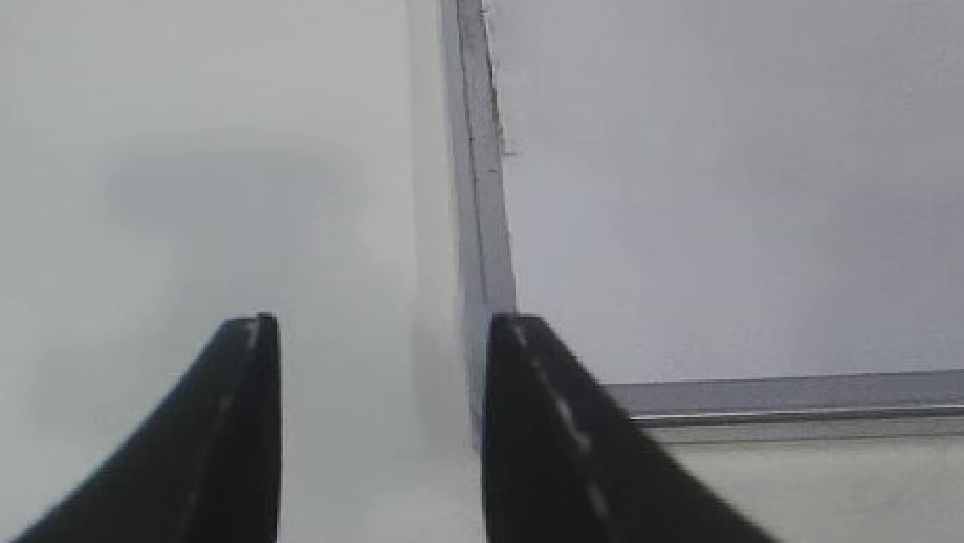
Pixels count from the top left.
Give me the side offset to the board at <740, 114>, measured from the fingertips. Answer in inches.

6 inches right.

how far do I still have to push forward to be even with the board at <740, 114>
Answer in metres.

0.28 metres.

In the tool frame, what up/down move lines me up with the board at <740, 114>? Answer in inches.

3 inches down.

